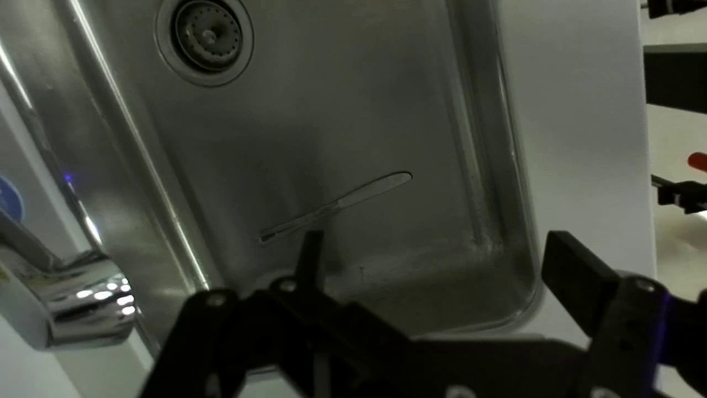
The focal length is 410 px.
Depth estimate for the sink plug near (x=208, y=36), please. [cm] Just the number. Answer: 48.2
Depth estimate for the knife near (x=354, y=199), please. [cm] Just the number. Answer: 52.4
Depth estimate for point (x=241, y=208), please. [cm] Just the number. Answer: 54.2
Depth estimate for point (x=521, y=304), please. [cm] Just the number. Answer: 40.0
